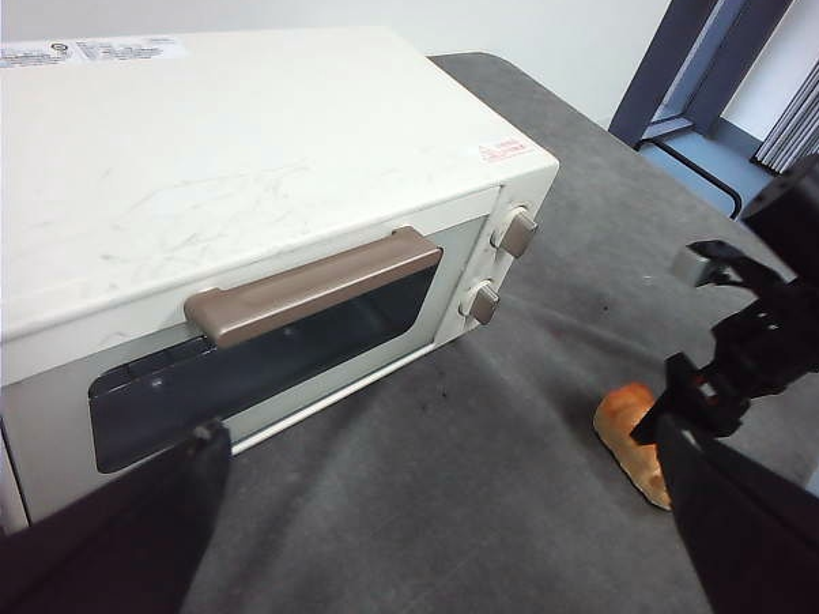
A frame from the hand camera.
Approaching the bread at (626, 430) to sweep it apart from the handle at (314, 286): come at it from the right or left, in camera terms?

Left.

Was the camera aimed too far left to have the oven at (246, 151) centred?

No.

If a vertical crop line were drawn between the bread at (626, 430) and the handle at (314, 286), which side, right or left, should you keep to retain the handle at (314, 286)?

Left.

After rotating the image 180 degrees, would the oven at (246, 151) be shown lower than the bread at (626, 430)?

Yes.

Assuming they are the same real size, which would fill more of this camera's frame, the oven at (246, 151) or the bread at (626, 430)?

The oven.

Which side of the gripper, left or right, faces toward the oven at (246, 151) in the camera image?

Left.

